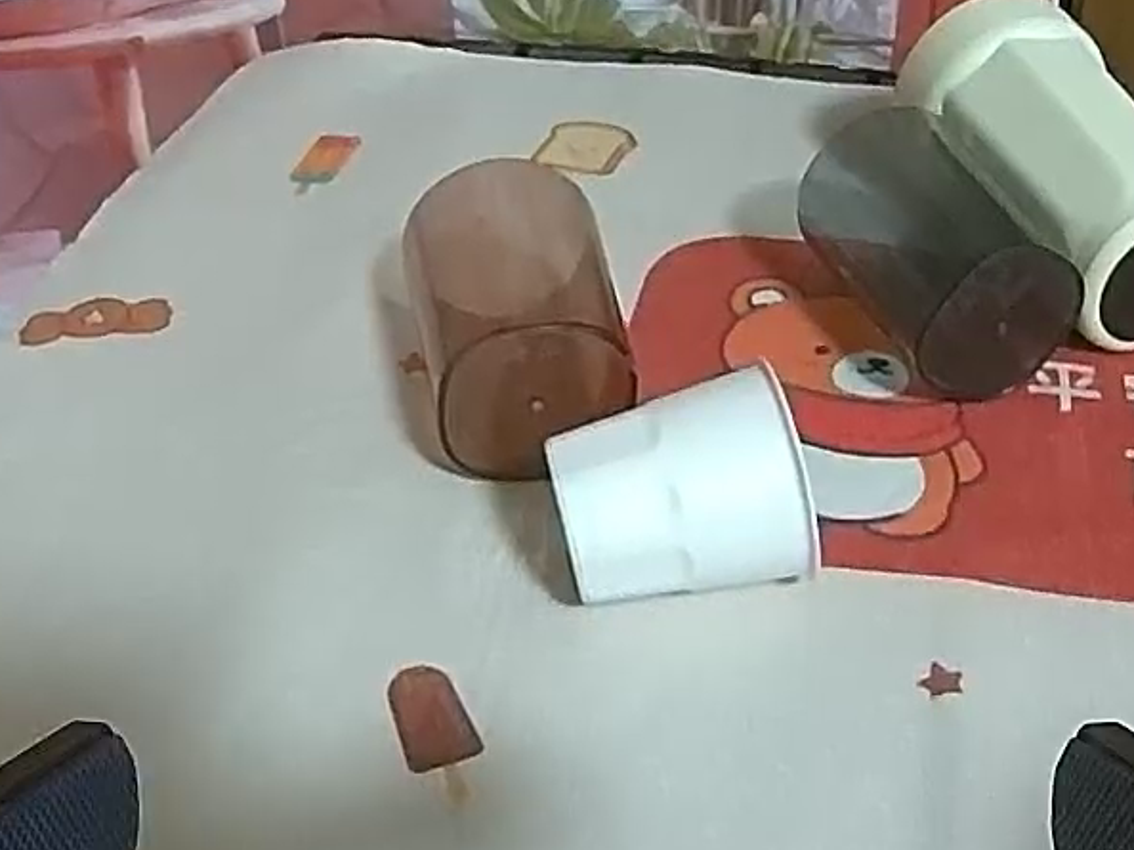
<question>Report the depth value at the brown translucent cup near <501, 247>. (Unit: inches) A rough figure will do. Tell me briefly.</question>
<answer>The brown translucent cup near <501, 247> sits about 17 in away.</answer>
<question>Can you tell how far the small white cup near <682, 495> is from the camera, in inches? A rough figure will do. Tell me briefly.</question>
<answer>15 in from the camera.</answer>
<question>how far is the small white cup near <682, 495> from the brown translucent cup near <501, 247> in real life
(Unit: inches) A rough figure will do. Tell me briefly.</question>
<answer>4 in or so.</answer>
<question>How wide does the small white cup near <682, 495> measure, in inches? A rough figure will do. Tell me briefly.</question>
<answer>Approximately 3 in.</answer>
